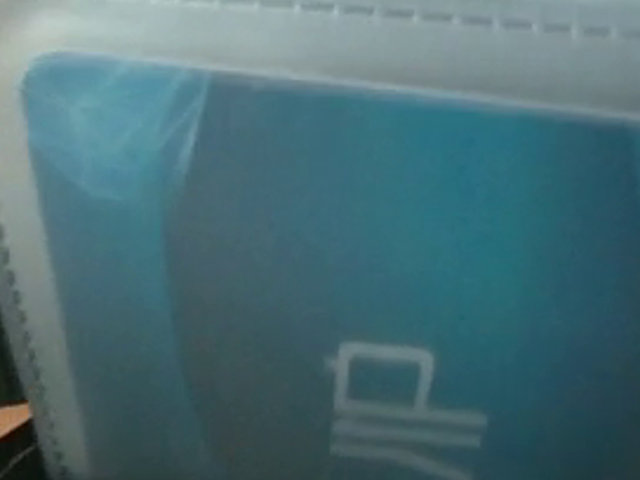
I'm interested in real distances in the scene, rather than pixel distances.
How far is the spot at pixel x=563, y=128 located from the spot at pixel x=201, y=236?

roughly 3.0 centimeters

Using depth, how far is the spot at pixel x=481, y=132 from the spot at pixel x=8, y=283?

roughly 3.9 centimeters

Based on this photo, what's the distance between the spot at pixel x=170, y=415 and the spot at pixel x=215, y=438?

roughly 0.5 centimeters

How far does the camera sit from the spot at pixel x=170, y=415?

roughly 8.5 centimeters

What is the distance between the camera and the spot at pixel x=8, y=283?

roughly 7.7 centimeters

